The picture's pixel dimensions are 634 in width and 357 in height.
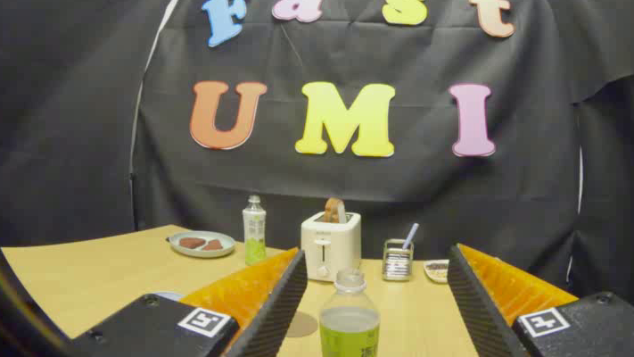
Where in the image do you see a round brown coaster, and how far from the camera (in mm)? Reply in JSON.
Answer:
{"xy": [302, 323], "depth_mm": 455}

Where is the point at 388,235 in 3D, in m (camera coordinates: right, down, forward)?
(0.223, 0.216, 0.905)

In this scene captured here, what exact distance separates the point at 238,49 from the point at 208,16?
348 mm

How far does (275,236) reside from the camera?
98.6 cm

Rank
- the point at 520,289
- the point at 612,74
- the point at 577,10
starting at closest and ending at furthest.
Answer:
the point at 520,289, the point at 612,74, the point at 577,10

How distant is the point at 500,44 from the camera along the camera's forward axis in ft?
2.608

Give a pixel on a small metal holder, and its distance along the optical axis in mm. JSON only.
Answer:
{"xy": [397, 260], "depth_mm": 666}

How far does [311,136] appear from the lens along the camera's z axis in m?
0.973

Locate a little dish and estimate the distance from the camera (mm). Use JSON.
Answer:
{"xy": [435, 271], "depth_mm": 639}

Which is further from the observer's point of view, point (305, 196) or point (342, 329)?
point (305, 196)

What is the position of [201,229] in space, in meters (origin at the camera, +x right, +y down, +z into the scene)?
(-0.464, 0.242, 1.055)

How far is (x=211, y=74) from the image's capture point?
1.075 meters

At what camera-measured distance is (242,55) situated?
1053mm

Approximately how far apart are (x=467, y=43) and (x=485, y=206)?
68.4 centimetres

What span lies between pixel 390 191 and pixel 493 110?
1.552 feet

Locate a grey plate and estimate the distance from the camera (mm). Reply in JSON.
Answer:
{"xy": [202, 244], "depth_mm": 796}

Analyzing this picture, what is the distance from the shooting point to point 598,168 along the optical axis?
573 millimetres

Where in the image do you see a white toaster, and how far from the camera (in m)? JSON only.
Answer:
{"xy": [332, 244], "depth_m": 0.648}

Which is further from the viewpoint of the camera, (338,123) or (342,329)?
(338,123)

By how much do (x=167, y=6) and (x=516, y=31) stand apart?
1711 millimetres

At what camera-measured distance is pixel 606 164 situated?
53.0 cm

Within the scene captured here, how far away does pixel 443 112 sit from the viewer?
861mm

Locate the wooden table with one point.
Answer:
[98, 278]
